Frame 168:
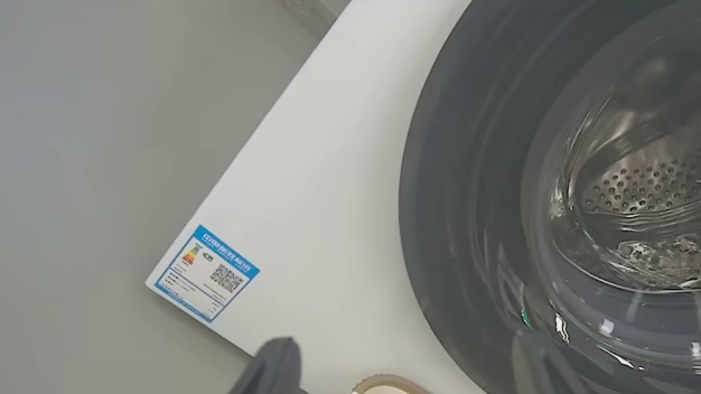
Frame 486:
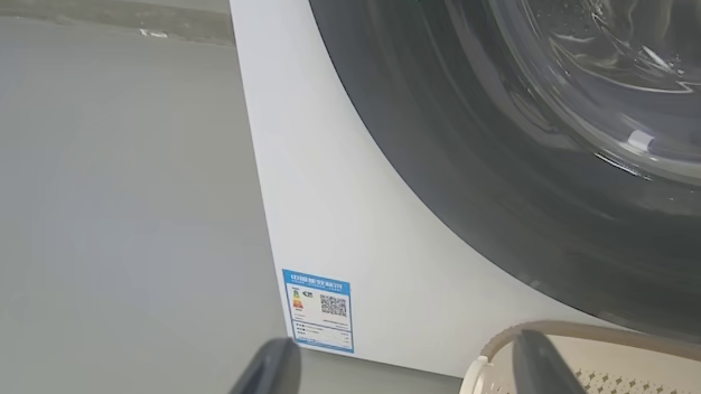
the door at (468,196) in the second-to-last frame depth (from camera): 15.2 in
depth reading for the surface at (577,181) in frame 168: 16.6 in
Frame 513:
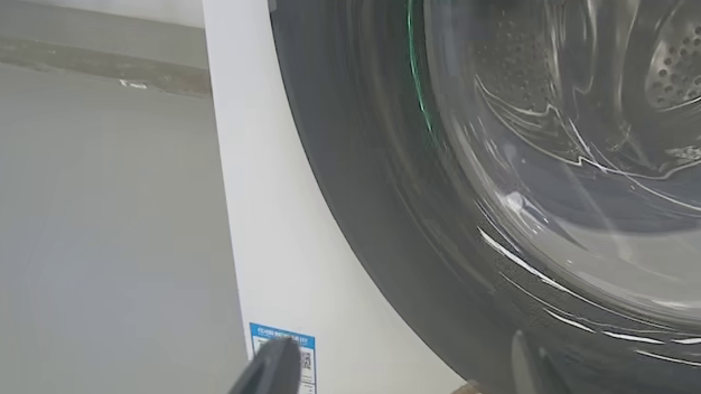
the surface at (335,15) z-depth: 12.7 in
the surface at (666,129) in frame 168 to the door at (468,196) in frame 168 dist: 6.3 in
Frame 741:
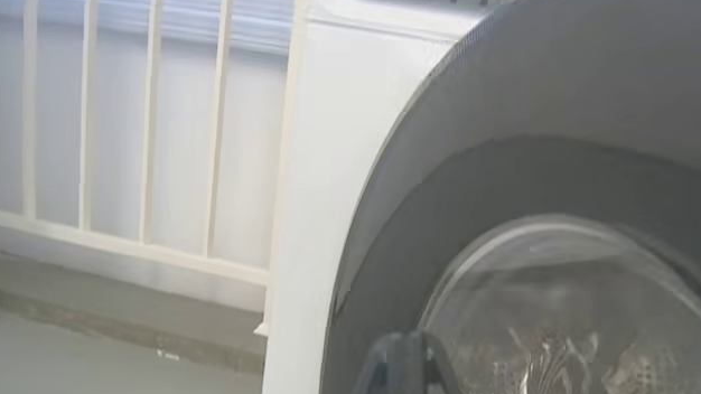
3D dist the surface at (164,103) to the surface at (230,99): 6.6 in
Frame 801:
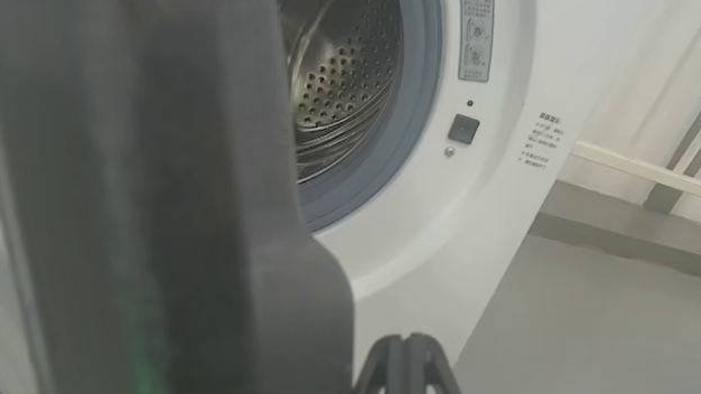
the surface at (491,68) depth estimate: 16.1 in
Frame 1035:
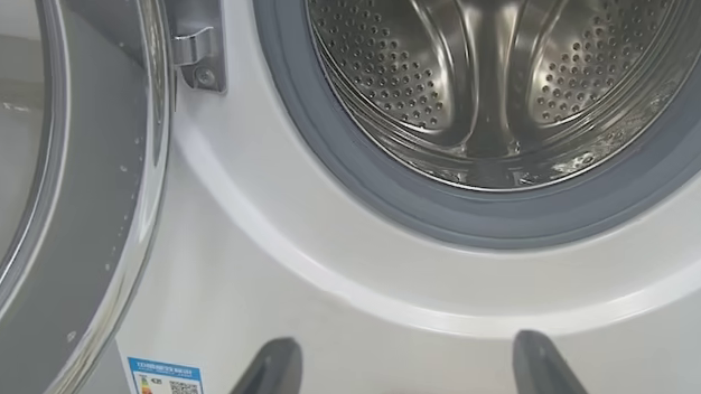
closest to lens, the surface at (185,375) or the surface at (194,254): the surface at (194,254)
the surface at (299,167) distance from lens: 15.4 in
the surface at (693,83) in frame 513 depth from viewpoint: 13.6 in
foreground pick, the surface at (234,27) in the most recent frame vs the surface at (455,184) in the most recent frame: the surface at (234,27) in the most recent frame
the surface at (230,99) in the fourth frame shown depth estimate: 51.8 in
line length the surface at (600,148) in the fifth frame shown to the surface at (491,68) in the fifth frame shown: 46.3 in
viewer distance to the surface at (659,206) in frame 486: 12.8 in
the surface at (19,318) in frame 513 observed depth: 27.8 in
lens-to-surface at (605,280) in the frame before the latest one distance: 50.9 in
